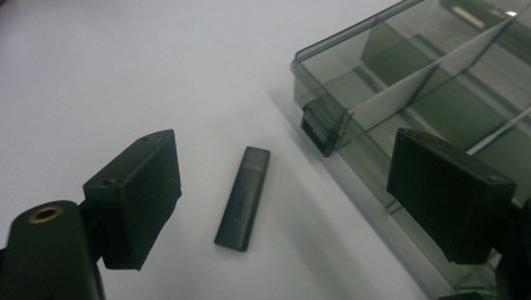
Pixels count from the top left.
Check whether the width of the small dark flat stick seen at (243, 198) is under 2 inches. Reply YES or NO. YES.
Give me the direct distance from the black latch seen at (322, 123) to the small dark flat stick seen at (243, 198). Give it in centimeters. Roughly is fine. It's about 6 centimeters.
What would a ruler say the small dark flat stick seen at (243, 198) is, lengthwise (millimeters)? It comes to about 61 millimeters.
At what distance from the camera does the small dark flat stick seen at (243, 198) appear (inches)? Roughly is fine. About 6 inches from the camera.
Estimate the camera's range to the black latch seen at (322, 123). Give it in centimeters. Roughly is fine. It's 15 centimeters away.
